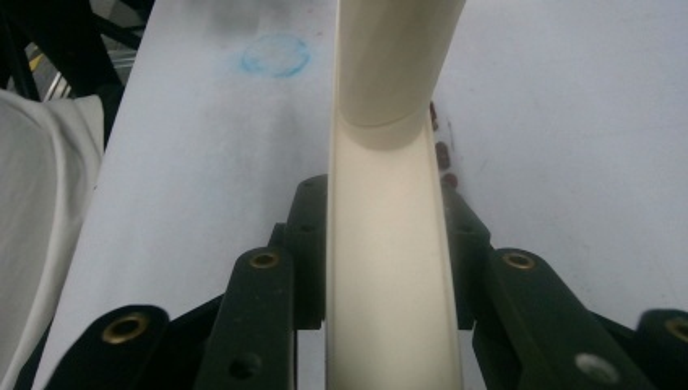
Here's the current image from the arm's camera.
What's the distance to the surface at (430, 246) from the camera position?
Estimated at 77 mm.
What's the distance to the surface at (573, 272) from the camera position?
Estimated at 158 mm.
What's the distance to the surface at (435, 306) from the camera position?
Estimated at 71 mm.
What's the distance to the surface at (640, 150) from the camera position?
Estimated at 187 mm.
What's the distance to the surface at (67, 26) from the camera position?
Estimated at 385 mm.
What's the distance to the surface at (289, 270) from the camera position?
Estimated at 69 mm.
